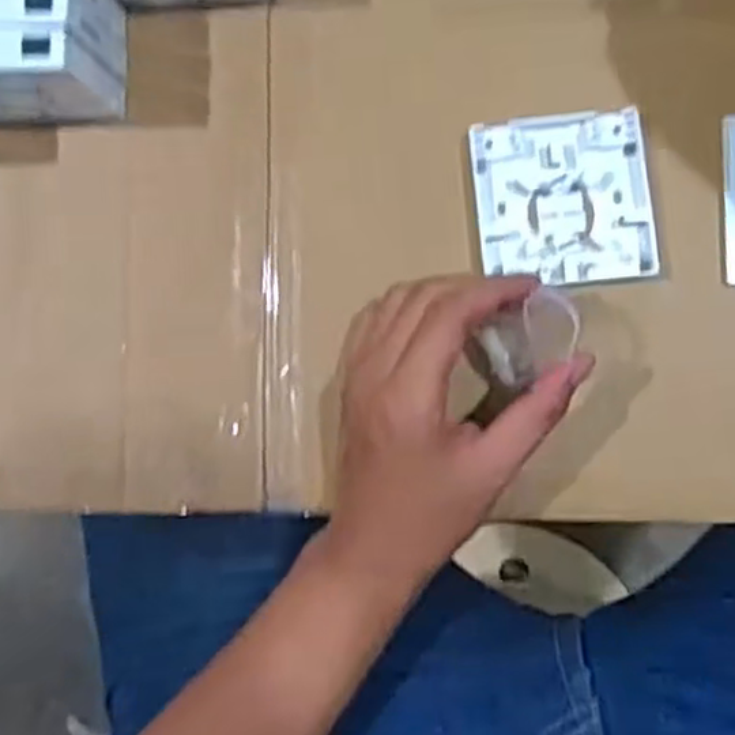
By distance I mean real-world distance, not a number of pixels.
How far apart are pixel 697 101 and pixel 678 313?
0.111 m

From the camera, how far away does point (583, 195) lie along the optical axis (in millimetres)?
468

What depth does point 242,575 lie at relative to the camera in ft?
1.615

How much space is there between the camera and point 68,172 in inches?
19.70

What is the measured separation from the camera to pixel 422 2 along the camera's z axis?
18.83 inches

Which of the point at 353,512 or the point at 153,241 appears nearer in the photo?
the point at 353,512

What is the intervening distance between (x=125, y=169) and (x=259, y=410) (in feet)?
0.504

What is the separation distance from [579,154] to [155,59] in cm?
23.9

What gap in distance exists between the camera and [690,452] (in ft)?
1.540

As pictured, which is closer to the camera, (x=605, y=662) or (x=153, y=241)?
(x=605, y=662)

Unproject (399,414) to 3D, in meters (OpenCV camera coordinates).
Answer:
(0.014, 0.019, 0.398)

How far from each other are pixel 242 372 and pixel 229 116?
14.1 cm

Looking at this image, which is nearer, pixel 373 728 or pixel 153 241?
pixel 373 728

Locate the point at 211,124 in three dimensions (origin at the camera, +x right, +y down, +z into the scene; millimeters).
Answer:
(-87, -135, 494)

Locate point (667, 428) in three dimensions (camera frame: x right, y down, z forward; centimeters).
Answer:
(15.1, 2.9, 47.0)

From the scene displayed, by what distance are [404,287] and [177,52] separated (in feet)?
0.636

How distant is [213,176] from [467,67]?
152 millimetres

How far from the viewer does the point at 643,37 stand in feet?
1.531

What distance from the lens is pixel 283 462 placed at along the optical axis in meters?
0.492

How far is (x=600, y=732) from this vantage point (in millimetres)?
428

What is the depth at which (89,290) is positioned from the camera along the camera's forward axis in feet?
1.674
